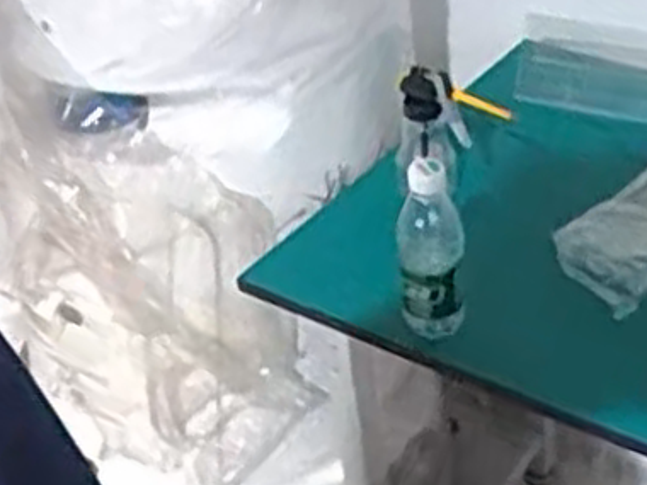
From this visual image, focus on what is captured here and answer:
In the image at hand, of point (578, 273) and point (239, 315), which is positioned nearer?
point (578, 273)

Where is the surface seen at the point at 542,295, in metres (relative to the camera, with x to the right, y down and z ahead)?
(0.212, 0.051, 1.138)

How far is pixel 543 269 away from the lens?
1.165 metres

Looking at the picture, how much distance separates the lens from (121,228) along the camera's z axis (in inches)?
50.66

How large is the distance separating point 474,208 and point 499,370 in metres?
0.267

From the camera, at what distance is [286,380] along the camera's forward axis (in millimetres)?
1393

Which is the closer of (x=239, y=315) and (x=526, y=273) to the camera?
(x=526, y=273)

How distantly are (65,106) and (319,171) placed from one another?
277 millimetres

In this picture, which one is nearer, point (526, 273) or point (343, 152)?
point (526, 273)

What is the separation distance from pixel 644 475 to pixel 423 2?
854 mm

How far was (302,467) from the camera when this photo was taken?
1492 mm

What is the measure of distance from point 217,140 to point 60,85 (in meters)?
0.172

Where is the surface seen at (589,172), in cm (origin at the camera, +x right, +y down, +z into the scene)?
(29.6, -7.8, 129.9)

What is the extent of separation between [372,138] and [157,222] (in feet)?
0.850

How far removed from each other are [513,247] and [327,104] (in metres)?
0.262

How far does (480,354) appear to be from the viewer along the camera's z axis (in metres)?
1.089

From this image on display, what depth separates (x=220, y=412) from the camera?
1.402 metres

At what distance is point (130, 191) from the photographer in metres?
1.282

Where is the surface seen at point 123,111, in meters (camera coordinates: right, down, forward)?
(-0.210, -0.138, 1.275)

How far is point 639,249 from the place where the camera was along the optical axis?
1.138 metres

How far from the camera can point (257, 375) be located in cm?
137.6
